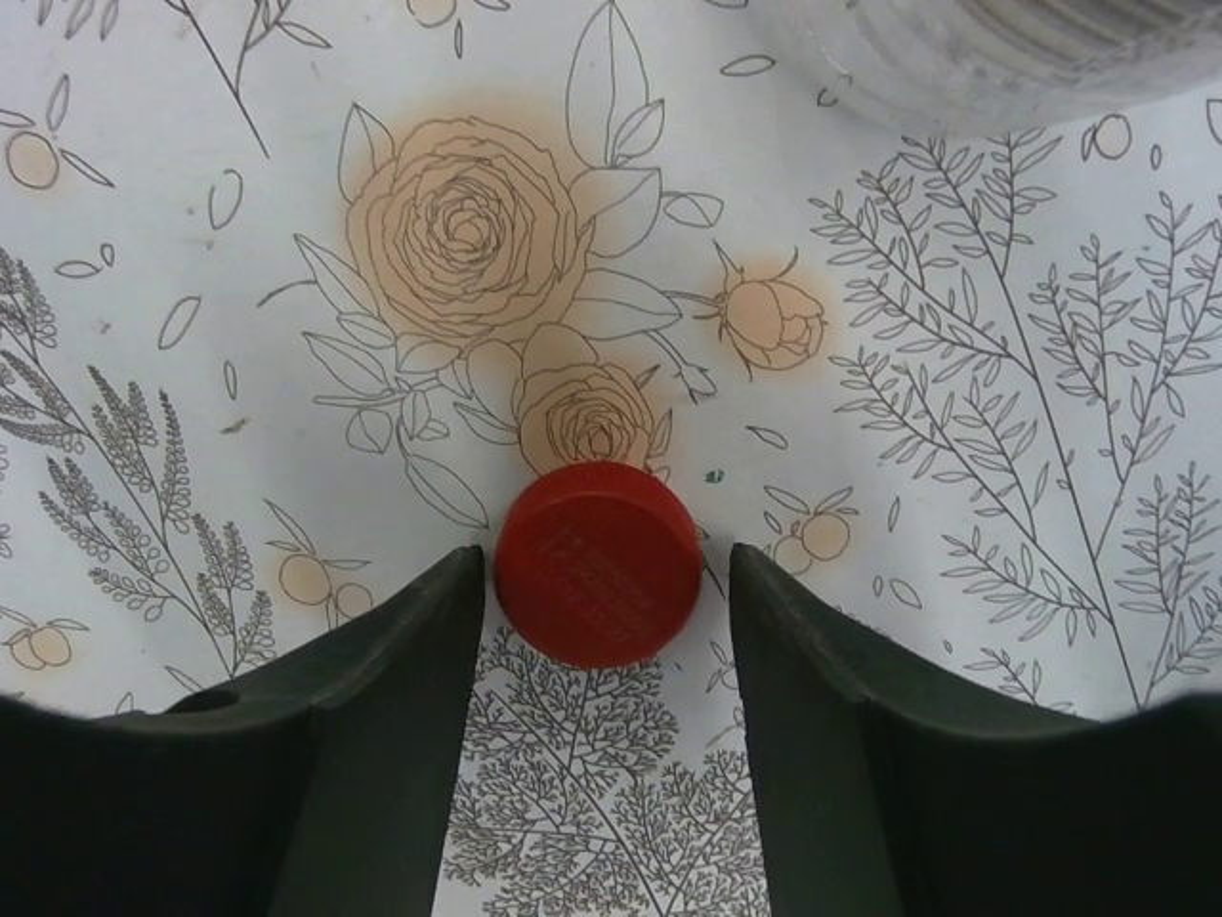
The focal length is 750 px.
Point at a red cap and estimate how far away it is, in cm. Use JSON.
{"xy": [600, 562], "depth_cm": 13.5}
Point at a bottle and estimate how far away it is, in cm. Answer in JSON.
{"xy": [919, 65], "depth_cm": 12.4}
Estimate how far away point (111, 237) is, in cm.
13.4
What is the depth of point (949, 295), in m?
0.135
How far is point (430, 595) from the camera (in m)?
0.113
